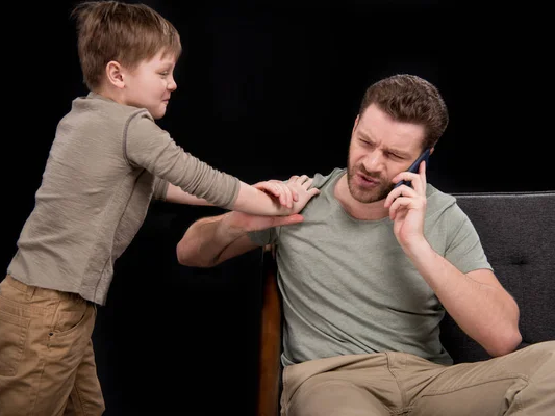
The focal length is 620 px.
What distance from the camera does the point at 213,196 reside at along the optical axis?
1561 mm

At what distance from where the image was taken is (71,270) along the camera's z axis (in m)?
1.58

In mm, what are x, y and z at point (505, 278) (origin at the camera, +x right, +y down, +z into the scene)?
(778, 240, 2103)

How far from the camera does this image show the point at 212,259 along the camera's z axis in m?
1.98

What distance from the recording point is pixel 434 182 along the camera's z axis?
2.50 metres

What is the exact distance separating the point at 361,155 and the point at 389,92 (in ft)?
0.70

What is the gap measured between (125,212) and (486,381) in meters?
1.03

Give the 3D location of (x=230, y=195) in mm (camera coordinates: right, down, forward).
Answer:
(-119, -33, 1581)

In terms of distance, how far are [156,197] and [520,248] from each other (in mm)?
1224

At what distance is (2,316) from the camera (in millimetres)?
1618

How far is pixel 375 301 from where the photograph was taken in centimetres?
181

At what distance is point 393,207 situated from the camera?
171cm

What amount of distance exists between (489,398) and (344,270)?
53 cm

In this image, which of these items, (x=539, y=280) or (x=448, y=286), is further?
(x=539, y=280)

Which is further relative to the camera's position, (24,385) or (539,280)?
(539,280)

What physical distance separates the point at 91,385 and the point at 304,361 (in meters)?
0.64

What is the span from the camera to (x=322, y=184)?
6.46 ft

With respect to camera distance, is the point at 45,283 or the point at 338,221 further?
the point at 338,221

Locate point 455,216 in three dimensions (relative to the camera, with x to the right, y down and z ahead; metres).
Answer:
(0.55, 0.03, 1.90)

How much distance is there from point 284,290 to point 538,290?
88cm

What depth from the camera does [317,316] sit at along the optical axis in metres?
1.83
